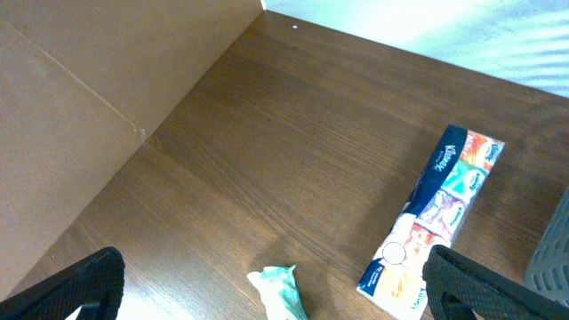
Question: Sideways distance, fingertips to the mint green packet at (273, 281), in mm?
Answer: 15 millimetres left

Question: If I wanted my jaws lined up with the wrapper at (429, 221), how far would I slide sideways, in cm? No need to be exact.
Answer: 18 centimetres right

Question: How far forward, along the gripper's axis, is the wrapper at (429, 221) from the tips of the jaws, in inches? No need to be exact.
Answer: 9 inches

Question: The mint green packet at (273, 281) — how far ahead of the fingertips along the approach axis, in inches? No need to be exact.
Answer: 8 inches

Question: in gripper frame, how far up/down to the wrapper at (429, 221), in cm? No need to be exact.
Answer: 15 centimetres down

